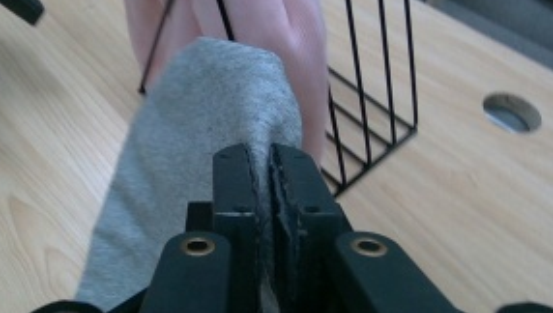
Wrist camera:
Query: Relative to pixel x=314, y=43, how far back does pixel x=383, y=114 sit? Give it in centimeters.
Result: 15.7
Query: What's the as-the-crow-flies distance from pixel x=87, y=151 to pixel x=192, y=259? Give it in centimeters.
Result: 30.0
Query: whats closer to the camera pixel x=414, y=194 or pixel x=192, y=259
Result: pixel x=192, y=259
